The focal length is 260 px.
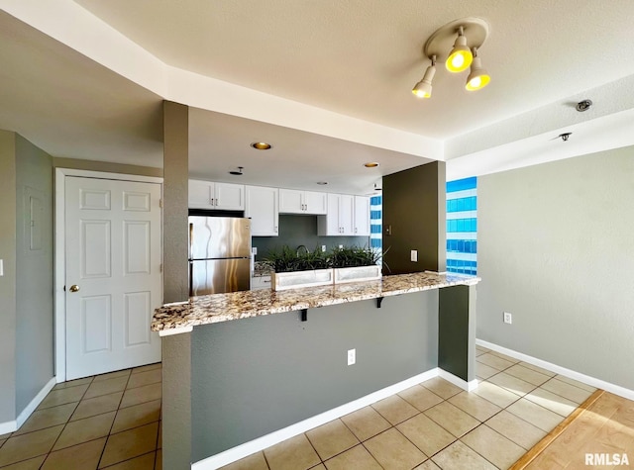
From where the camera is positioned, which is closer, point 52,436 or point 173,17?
point 173,17

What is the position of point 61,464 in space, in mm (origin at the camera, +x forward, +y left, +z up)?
(1557, 1533, -1381)

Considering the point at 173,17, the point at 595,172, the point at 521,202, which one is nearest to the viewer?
the point at 173,17

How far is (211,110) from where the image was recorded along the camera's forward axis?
59.2 inches

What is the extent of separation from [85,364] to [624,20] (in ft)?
14.5

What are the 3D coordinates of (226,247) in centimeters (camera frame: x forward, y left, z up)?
(302, 106, -15)

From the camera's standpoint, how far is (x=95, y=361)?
102 inches

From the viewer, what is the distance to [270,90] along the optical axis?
1603mm

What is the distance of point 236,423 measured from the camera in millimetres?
1592

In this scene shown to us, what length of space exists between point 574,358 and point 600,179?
67.3 inches

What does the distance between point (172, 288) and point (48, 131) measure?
5.14 feet

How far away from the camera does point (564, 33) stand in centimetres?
116

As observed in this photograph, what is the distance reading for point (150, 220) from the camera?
279 cm

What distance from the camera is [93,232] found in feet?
8.43

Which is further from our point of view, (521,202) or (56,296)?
(521,202)

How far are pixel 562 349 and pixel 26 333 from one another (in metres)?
4.74

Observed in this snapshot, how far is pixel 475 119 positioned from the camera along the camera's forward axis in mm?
2014

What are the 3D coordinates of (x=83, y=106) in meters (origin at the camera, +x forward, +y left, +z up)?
(1.46, 1.31, 0.73)

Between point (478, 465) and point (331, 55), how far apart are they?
2453 mm

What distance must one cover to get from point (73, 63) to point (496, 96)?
89.9 inches

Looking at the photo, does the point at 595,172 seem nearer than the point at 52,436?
No

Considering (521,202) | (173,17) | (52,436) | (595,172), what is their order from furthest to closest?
(521,202)
(595,172)
(52,436)
(173,17)

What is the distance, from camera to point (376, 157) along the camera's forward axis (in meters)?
2.39
